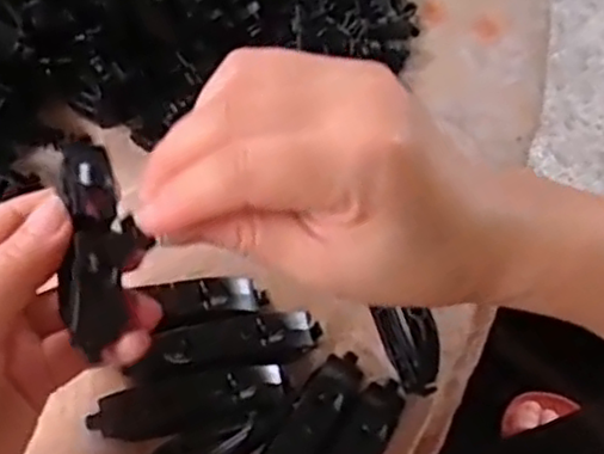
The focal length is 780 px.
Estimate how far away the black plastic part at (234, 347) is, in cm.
31.8
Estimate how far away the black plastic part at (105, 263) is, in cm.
26.7
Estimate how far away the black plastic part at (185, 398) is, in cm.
30.9
